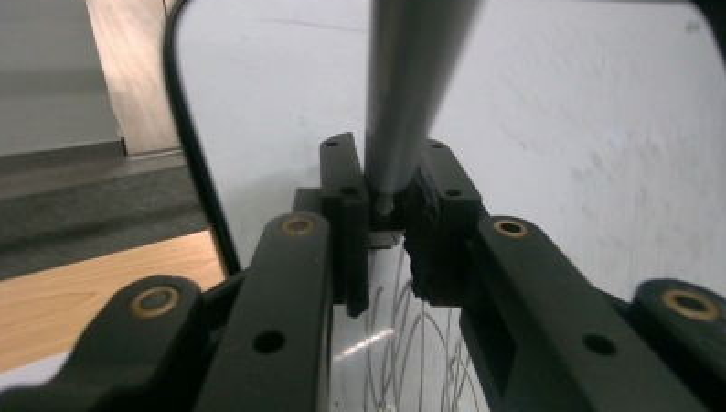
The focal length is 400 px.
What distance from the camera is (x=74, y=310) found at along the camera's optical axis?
0.941 feet

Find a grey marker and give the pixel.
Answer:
[410,88]

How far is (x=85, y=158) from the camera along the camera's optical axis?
4.446ft

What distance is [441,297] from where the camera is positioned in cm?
9.4

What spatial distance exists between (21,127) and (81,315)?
1.283m

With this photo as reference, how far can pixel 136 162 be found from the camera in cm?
144.2

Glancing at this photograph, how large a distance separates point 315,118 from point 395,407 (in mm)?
90

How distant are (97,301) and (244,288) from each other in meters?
0.303

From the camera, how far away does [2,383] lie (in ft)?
0.720

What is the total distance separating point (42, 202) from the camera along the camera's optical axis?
3.970 feet

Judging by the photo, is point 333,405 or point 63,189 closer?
point 333,405

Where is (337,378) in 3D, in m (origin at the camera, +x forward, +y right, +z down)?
(0.109, -0.007, 0.048)

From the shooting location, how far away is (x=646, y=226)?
206 mm

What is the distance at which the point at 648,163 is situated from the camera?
0.723 ft

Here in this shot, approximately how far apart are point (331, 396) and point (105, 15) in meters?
2.800

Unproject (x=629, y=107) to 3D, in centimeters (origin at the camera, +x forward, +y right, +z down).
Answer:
(22.5, 15.0, -5.6)

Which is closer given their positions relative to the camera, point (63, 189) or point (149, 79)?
point (63, 189)

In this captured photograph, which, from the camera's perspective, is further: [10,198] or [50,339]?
[10,198]
